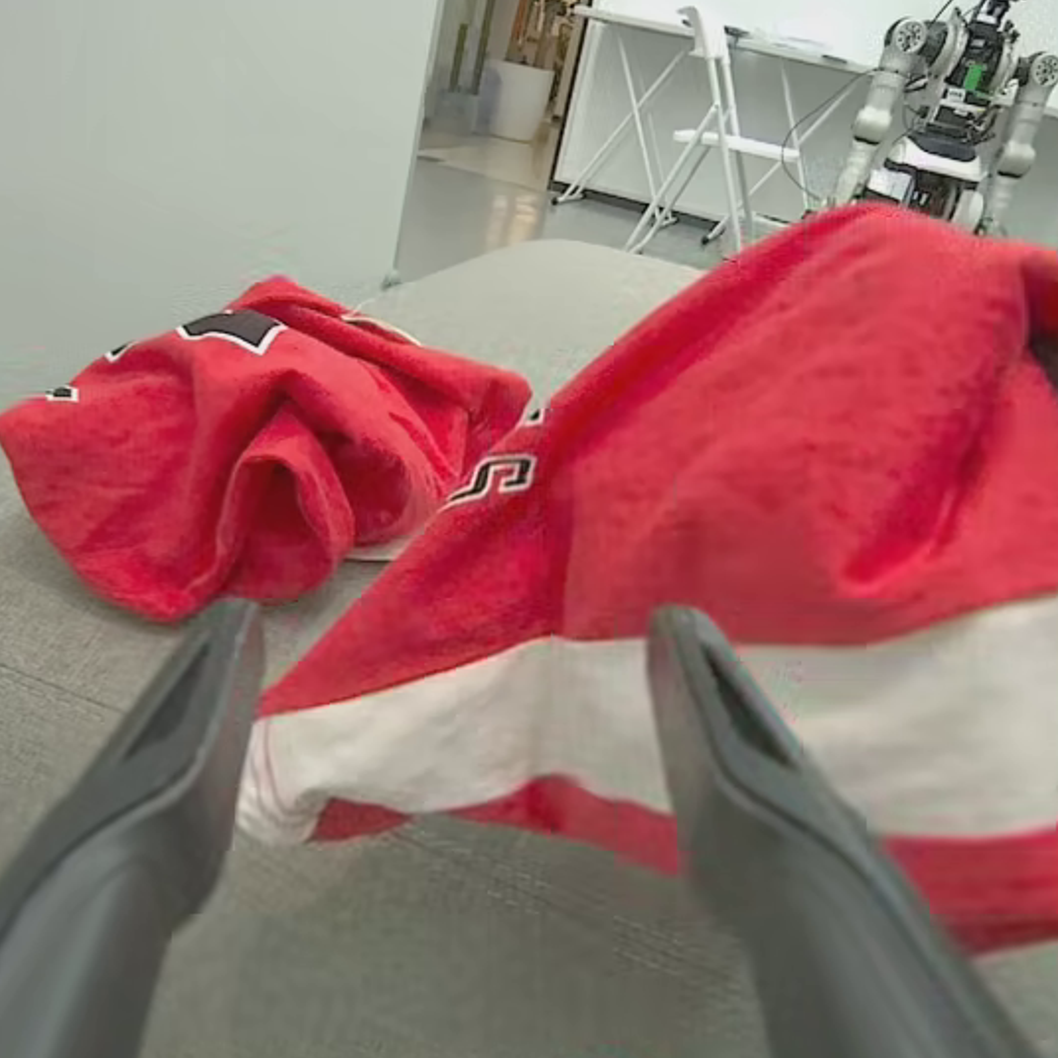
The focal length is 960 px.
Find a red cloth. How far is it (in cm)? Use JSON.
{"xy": [271, 433], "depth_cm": 33.3}
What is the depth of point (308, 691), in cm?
22.7
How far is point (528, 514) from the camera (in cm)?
21.7
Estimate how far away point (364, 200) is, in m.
1.258
